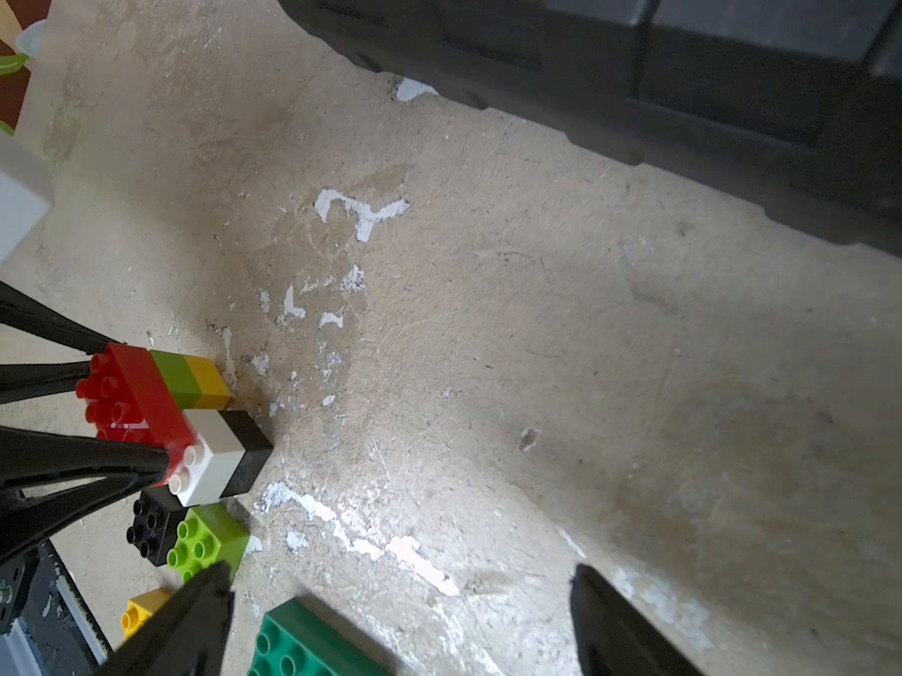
1. How far left or right of the fingertips is the long red studded plastic brick located at (x=142, y=400)? Roughly is fine.
Left by 12 cm
2. I need the approach-axis distance from the fingertips to the long red studded plastic brick located at (x=142, y=400). Roughly is fine.
10 cm
